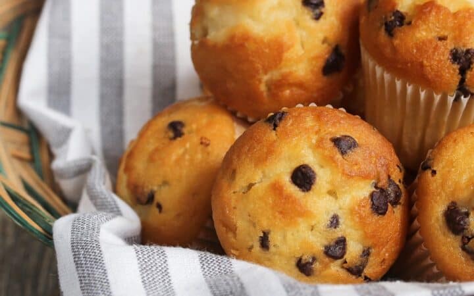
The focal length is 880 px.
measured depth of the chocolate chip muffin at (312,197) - 0.30m
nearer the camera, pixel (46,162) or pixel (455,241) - pixel (455,241)
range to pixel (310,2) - 0.34m
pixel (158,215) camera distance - 0.36m
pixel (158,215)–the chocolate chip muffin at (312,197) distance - 0.08m
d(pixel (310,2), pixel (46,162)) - 0.16m
